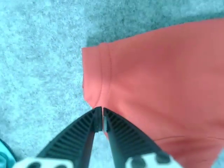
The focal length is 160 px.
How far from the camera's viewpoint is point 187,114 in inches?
6.89

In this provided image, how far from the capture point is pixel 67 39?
171 millimetres

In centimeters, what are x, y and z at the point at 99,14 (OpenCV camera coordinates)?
(-1.3, -7.2, 16.4)

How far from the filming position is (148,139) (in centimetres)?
9.1

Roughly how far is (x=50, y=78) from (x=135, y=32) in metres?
0.109

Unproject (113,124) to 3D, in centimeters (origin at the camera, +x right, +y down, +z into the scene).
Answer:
(0.2, 2.8, 11.0)

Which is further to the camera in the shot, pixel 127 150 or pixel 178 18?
pixel 178 18

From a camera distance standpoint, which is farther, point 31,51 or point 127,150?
point 31,51

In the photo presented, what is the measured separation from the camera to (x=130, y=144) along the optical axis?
8.9 centimetres

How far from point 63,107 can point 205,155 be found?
0.582ft

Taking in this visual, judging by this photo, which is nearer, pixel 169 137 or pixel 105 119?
pixel 105 119

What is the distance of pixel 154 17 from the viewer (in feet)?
0.537

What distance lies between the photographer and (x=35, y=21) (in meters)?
0.166

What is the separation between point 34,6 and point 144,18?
0.373 ft

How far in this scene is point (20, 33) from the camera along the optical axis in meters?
0.170

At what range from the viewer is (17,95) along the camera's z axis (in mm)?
189

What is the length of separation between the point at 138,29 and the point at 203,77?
85 millimetres
